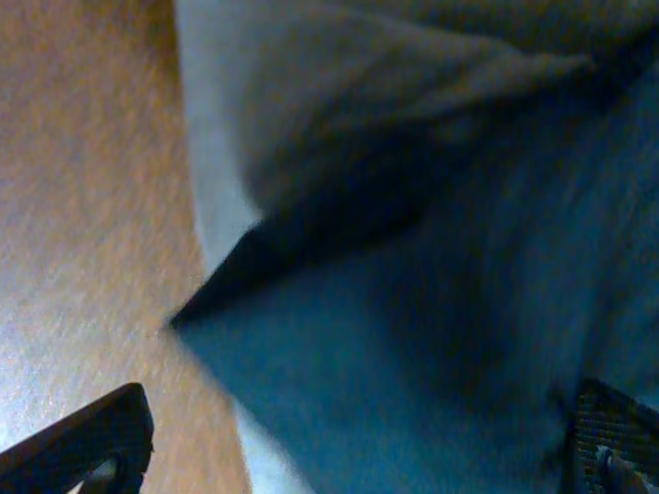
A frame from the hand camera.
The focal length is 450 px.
Estimate the real-world distance between pixel column 146, row 184 and pixel column 228, row 217.
=> 0.026 m
I need to know: is pixel column 146, row 184 nearer the camera than pixel column 51, row 69 is? Answer yes or no.
=> no
Checking: how far is pixel column 4, row 117 from pixel column 48, row 397?
=> 0.086 m
Which lies at the greater depth: pixel column 4, row 117 or pixel column 191, row 183?
=> pixel column 191, row 183
